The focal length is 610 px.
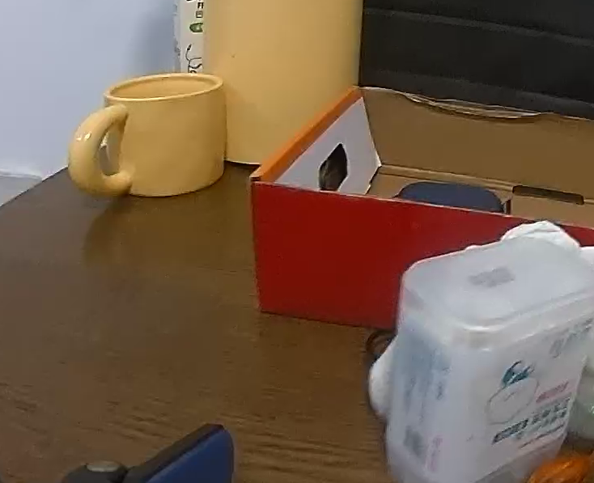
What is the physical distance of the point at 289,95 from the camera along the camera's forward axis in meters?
0.481

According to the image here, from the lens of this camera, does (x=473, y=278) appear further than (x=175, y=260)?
No

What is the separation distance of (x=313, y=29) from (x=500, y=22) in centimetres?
19.7

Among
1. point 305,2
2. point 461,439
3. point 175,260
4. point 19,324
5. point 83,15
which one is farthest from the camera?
point 83,15

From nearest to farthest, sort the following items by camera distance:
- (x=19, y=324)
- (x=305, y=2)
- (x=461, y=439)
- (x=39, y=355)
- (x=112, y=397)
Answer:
1. (x=461, y=439)
2. (x=112, y=397)
3. (x=39, y=355)
4. (x=19, y=324)
5. (x=305, y=2)

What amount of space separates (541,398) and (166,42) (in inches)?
29.23

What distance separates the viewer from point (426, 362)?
16.7 cm

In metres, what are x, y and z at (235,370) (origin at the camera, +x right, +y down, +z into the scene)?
(-0.029, 0.058, 0.269)

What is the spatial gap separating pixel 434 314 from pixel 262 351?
0.133 metres

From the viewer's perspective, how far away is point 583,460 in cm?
19.6

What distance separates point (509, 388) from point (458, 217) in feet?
0.328

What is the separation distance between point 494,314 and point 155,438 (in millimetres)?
144

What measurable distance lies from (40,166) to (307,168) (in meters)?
0.772

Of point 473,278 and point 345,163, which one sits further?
point 345,163

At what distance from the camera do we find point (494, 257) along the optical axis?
0.189 m

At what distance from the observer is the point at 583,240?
0.237m

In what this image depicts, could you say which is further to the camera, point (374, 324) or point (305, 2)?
point (305, 2)

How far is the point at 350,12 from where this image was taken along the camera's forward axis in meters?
0.482

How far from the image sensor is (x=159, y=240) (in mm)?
389

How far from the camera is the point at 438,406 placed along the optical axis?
16.7 centimetres

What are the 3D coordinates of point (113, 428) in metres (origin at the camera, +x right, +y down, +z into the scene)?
(-0.079, 0.075, 0.234)

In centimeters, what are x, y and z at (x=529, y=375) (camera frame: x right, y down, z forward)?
(6.9, 4.0, 16.8)

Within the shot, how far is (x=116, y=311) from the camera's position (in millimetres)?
314
